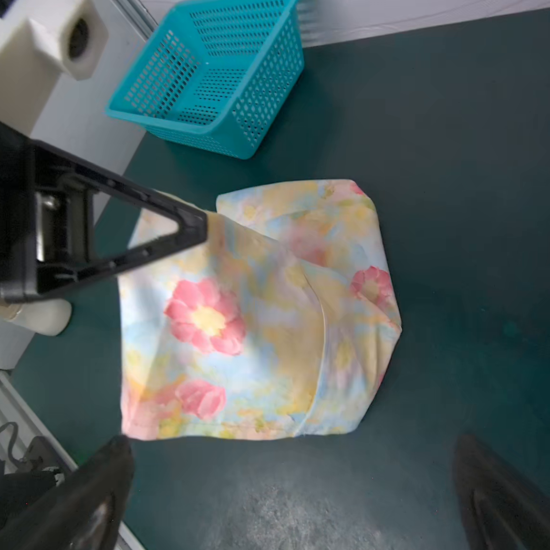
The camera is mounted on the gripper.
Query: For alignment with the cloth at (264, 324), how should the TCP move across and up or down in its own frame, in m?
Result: left 0.014m and down 0.043m
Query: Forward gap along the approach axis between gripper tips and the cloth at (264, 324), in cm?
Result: 12.1cm
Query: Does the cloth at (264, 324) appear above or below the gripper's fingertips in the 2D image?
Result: above
